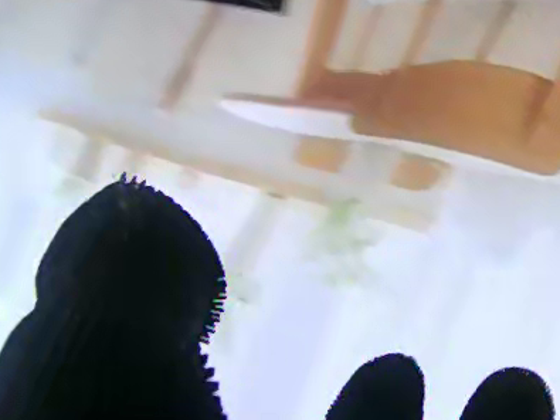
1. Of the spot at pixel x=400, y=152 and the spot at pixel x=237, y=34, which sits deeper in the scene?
the spot at pixel x=237, y=34
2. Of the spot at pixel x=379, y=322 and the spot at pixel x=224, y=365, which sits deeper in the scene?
the spot at pixel x=224, y=365
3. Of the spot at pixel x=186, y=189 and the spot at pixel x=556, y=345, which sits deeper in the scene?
the spot at pixel x=186, y=189
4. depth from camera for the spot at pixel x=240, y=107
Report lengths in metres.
roughly 0.620 m
